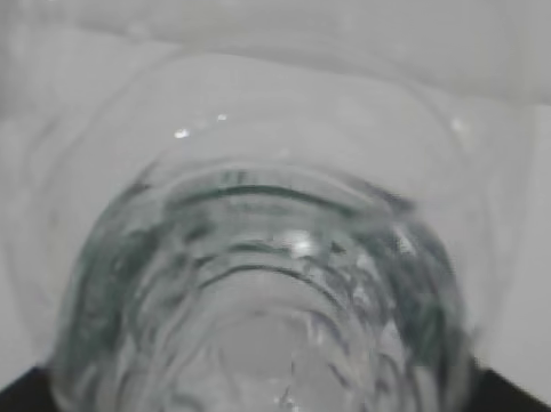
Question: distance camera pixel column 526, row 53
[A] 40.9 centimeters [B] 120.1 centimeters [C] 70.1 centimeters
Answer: [A]

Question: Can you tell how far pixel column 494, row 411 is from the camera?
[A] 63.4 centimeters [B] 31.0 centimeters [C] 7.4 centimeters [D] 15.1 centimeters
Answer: [C]

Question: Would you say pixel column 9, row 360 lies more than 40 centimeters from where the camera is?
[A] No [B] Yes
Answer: [A]

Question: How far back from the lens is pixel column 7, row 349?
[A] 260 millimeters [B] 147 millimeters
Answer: [A]

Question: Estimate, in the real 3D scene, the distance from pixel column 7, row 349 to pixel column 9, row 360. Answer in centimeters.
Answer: 0.7 centimeters.

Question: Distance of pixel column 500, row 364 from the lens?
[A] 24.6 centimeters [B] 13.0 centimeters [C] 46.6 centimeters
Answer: [A]

